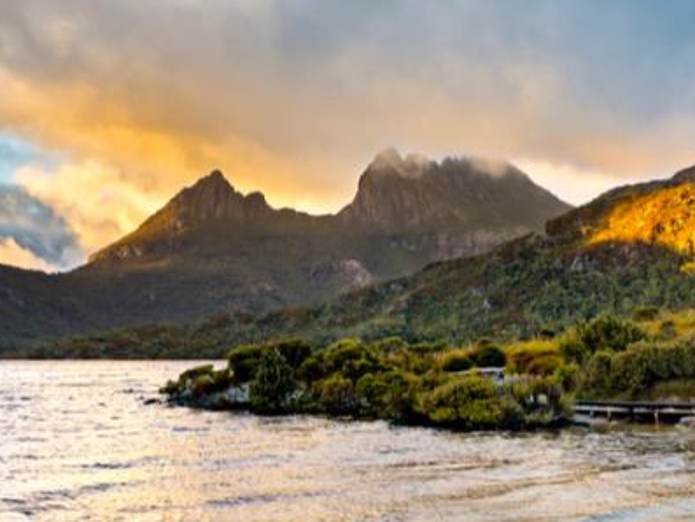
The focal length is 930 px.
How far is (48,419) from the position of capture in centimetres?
5757

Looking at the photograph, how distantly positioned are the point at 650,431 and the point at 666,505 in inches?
840

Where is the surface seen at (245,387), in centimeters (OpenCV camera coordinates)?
(-770, 961, 7041)

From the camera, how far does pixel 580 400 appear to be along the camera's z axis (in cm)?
5374

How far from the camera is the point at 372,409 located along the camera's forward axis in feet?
187

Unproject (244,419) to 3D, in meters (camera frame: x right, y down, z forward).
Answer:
(-6.47, 9.91, 58.18)

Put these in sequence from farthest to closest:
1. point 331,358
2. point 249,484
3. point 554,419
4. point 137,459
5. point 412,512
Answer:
point 331,358
point 554,419
point 137,459
point 249,484
point 412,512

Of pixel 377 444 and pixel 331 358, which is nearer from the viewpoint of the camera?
pixel 377 444

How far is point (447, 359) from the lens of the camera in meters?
67.1

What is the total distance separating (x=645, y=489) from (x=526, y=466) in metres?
6.41

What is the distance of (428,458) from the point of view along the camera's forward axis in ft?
113

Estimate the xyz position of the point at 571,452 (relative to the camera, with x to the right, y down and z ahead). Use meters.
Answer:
(8.35, 7.17, 35.07)

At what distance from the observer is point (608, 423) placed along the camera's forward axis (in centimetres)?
4802

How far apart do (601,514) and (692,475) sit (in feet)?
24.0

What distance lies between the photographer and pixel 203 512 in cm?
2321

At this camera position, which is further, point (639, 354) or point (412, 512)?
point (639, 354)

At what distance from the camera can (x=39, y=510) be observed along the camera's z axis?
24.0 meters

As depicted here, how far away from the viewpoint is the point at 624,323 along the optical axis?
6232cm

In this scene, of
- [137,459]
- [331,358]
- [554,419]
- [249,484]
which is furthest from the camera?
[331,358]

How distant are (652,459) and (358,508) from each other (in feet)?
43.9

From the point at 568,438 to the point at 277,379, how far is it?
1126 inches

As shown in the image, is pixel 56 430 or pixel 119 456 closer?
pixel 119 456

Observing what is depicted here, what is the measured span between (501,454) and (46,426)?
28.5 meters
